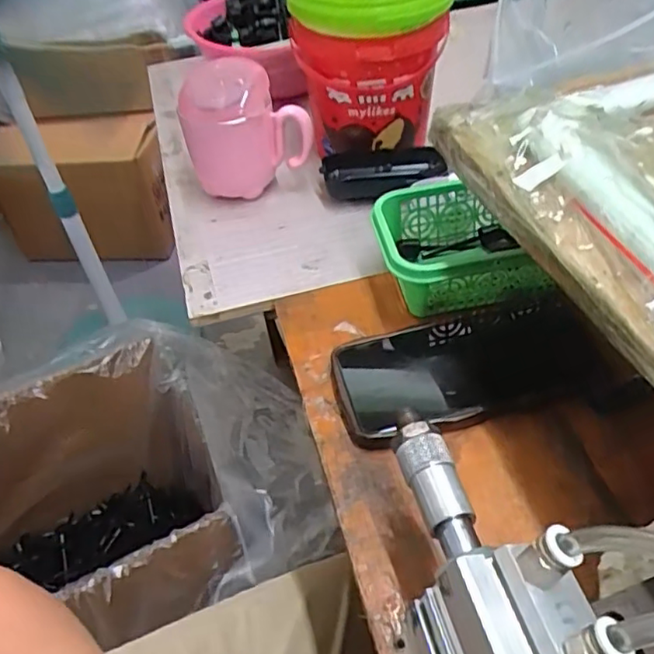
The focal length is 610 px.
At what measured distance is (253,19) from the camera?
62.9 centimetres

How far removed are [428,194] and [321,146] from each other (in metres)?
0.145

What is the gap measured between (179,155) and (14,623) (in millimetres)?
461

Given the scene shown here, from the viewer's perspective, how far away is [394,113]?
1.703ft

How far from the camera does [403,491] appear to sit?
0.344 m

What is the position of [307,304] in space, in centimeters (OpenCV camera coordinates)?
(-1.4, -1.6, 45.4)

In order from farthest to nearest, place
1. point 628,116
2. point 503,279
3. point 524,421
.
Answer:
point 503,279
point 524,421
point 628,116

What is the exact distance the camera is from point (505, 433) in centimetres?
36.1

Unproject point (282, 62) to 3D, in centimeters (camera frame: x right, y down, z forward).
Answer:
(-4.4, -25.8, 59.8)

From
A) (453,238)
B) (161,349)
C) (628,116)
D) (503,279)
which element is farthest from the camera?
(161,349)

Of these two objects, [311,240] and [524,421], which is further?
[311,240]

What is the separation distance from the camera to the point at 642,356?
0.229 m

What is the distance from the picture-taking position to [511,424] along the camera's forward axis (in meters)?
0.362

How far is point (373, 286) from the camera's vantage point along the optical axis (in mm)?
468

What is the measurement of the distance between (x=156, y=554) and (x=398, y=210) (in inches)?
15.74

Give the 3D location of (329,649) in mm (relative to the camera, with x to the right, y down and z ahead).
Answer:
(2, 241, 459)

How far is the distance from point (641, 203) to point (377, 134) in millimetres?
304

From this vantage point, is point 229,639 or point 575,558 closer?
point 575,558

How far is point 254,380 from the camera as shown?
81.4cm

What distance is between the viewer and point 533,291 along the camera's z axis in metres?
0.427

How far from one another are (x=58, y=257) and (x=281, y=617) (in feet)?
4.660

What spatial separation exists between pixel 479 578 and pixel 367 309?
245mm

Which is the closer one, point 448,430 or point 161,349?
point 448,430
